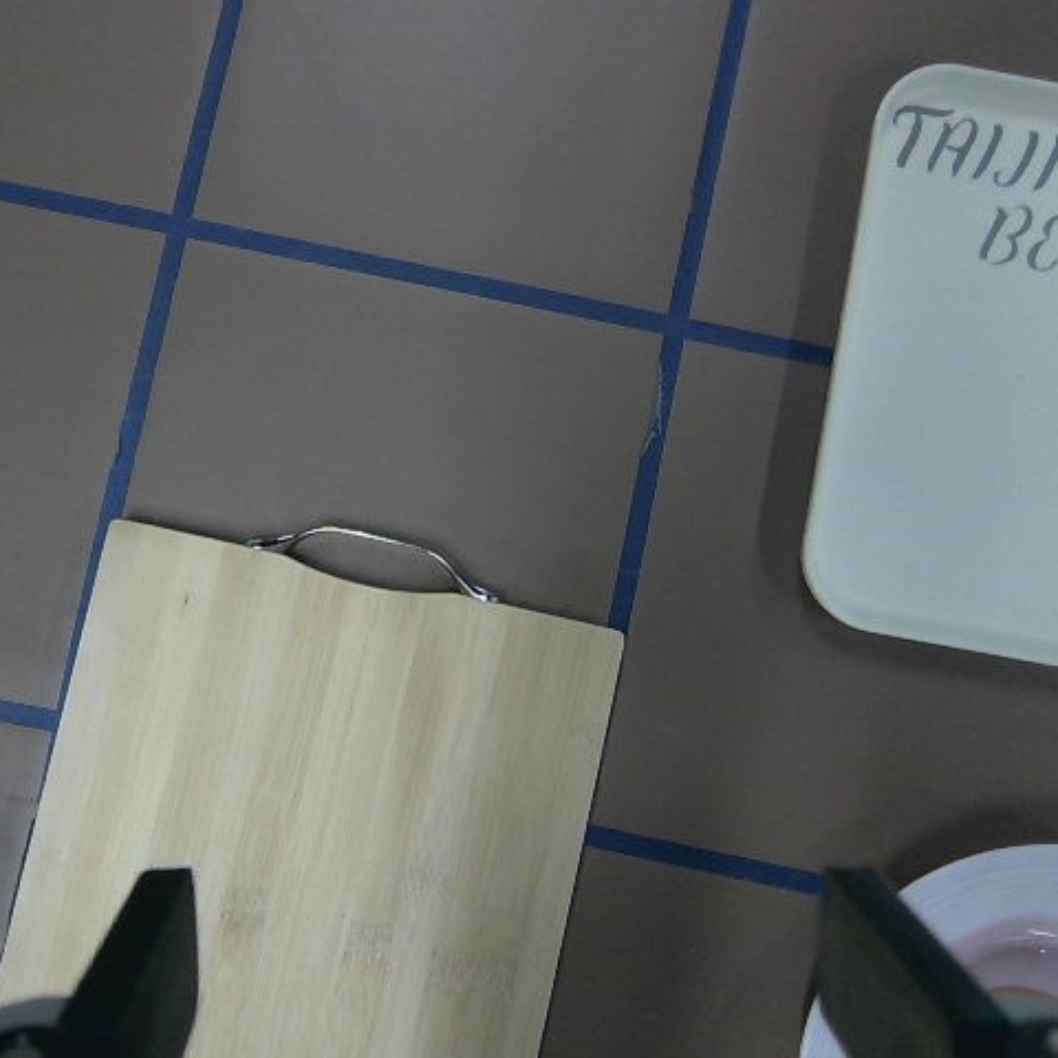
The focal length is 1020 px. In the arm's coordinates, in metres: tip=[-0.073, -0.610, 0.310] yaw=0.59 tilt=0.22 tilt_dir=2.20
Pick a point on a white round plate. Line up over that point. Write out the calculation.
White round plate: at (1032, 909)
Where the gripper would land: (459, 730)
Error right in the image ≈ 0.241 m
Error up in the image ≈ -0.077 m
Image right, in the arm's axes = (cos(yaw), sin(yaw)) = (cos(0.59), sin(0.59)) = (0.831, 0.556)
Image up, in the arm's axes = (-sin(yaw), cos(yaw)) = (-0.556, 0.831)
Move = error right × image right + error up × image up = 0.241 × (0.831, 0.556) + (-0.077) × (-0.556, 0.831) = (0.243, 0.070) m
Goal = tip + move = (-0.073, -0.610) + (0.243, 0.070) = (0.170, -0.540) m
Length of the move = √(0.243² + 0.070²) = 0.253 m
Lined up to begin with (within 0.02 m)? 0.253 ≥ 0.02, so no
